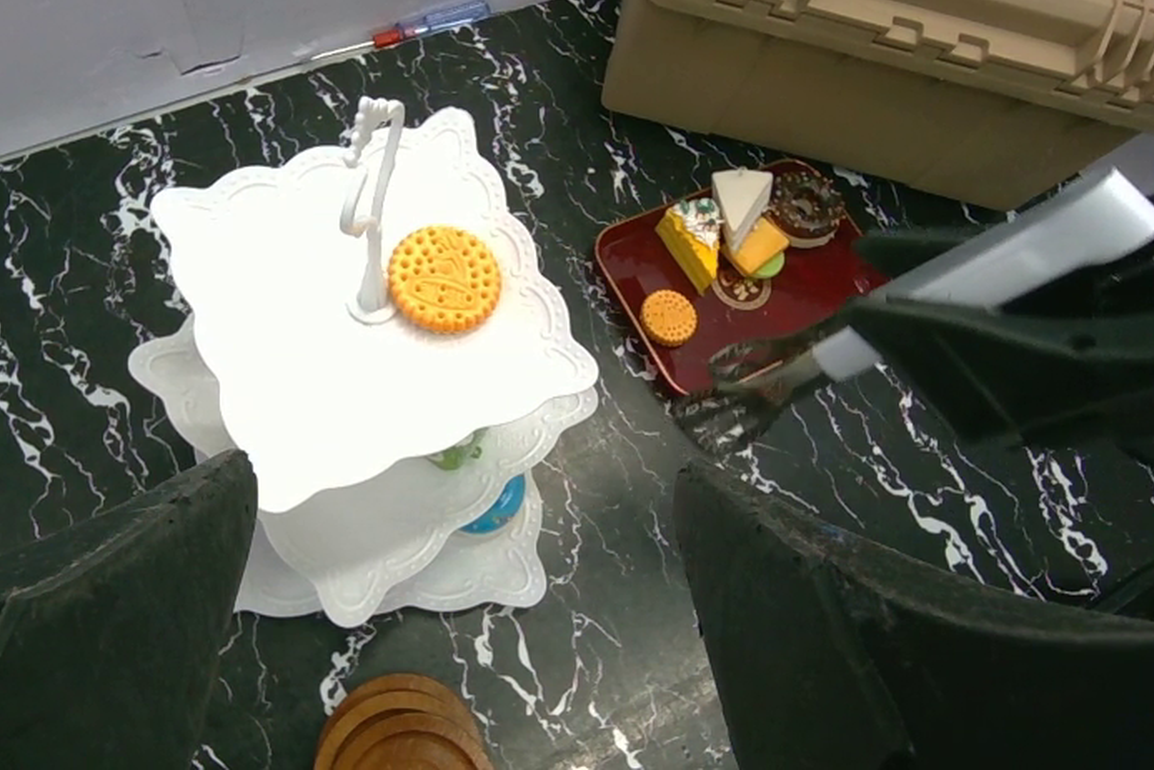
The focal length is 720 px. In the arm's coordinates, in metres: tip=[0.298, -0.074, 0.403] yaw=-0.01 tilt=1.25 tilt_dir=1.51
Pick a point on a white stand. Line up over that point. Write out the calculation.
White stand: pixel (292, 379)
Going straight down, the gripper lands at: (405, 578)
Error right in the image ≈ -0.053 m
Error up in the image ≈ 0.064 m
Image right, in the arm's axes = (cos(yaw), sin(yaw)) = (cos(-0.01), sin(-0.01)) = (1.000, -0.010)
Image up, in the arm's axes = (-sin(yaw), cos(yaw)) = (0.010, 1.000)
Move = error right × image right + error up × image up = -0.053 × (1.000, -0.010) + 0.064 × (0.010, 1.000) = (-0.052, 0.065) m
Goal = tip + move = (0.298, -0.074) + (-0.052, 0.065) = (0.246, -0.009) m
Distance to move = √((-0.052)² + 0.065²) = 0.083 m
Lined up already (within 0.02 m)? 0.083 ≥ 0.02, so no
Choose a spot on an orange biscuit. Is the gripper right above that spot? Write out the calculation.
Orange biscuit: pixel (443, 274)
Going straight down, the gripper lands at: (405, 578)
Error right in the image ≈ 0.007 m
Error up in the image ≈ 0.112 m
Image right, in the arm's axes = (cos(yaw), sin(yaw)) = (cos(-0.01), sin(-0.01)) = (1.000, -0.010)
Image up, in the arm's axes = (-sin(yaw), cos(yaw)) = (0.010, 1.000)
Move = error right × image right + error up × image up = 0.007 × (1.000, -0.010) + 0.112 × (0.010, 1.000) = (0.008, 0.112) m
Goal = tip + move = (0.298, -0.074) + (0.008, 0.112) = (0.306, 0.038) m
Distance to move = √(0.008² + 0.112²) = 0.112 m
Lined up (within 0.02 m)? 0.112 ≥ 0.02, so no
